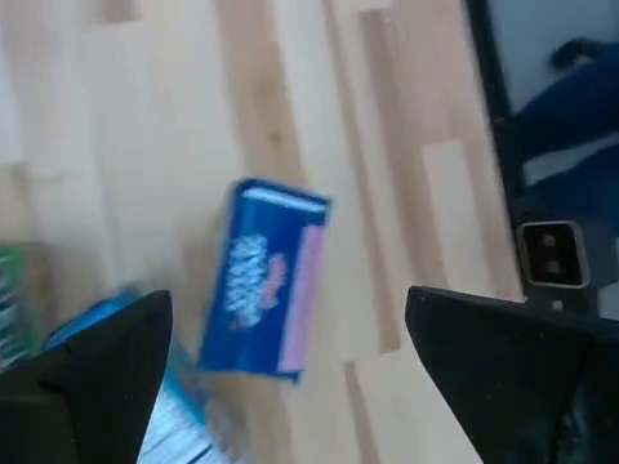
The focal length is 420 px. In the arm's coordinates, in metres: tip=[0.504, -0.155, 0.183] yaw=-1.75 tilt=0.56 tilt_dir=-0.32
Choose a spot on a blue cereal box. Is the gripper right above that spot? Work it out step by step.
Blue cereal box: pixel (266, 282)
Where the gripper would land: (266, 312)
Error right in the picture ≈ 0.000 m
Error up in the picture ≈ 0.011 m
Picture right, in the arm's axes = (cos(yaw), sin(yaw)) = (cos(-1.75), sin(-1.75)) = (-0.178, -0.984)
Picture up, in the arm's axes = (-sin(yaw), cos(yaw)) = (0.984, -0.178)
Move = error right × picture right + error up × picture up = 0.000 × (-0.178, -0.984) + 0.011 × (0.984, -0.178) = (0.011, -0.002) m
Goal = tip + move = (0.504, -0.155) + (0.011, -0.002) = (0.515, -0.157) m
Length of the move = √(0.011² + (-0.002)²) = 0.011 m
Lined up (within 0.02 m)? 0.011 < 0.02, so yes
